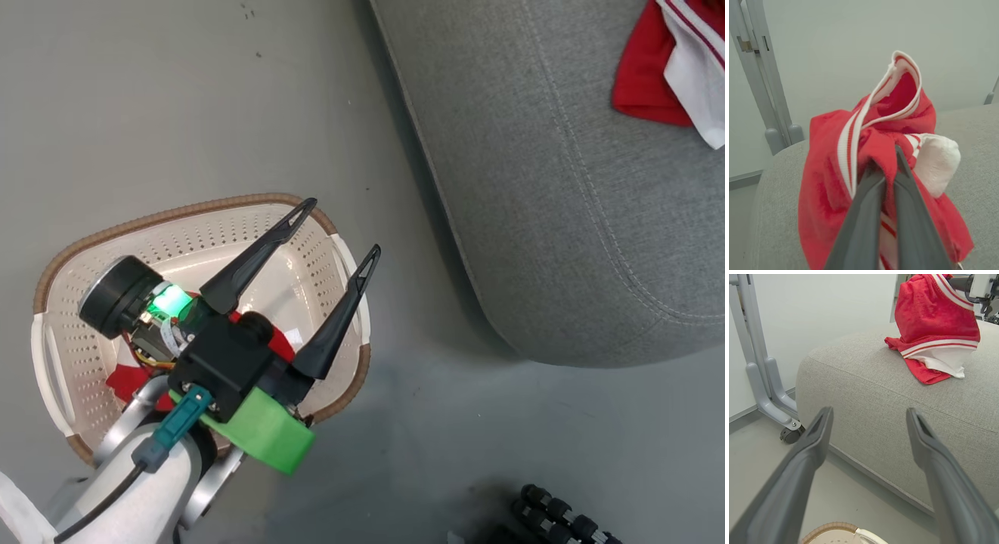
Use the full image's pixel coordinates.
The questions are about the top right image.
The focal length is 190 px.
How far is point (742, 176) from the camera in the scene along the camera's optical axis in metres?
0.672

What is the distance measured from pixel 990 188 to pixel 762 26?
0.588 meters

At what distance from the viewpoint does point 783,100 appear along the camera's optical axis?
0.573 m

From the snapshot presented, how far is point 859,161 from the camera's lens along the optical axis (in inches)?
3.66

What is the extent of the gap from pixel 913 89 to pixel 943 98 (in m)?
0.744

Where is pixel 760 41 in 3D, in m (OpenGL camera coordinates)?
(-0.260, 0.234, -0.477)

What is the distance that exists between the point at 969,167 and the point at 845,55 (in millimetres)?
459

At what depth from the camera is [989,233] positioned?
20.2 cm

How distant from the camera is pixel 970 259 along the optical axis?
0.183 m

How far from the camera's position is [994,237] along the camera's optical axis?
0.651ft

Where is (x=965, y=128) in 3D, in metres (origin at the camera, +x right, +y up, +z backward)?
(0.217, 0.013, -0.373)

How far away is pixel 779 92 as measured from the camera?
0.557 meters

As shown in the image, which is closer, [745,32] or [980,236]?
[980,236]

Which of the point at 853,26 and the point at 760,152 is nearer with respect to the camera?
the point at 853,26

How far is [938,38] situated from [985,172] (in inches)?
20.89

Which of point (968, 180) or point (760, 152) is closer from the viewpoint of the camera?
point (968, 180)

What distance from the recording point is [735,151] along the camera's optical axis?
614 millimetres

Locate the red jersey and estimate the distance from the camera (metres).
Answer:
(866, 150), 0.094 metres
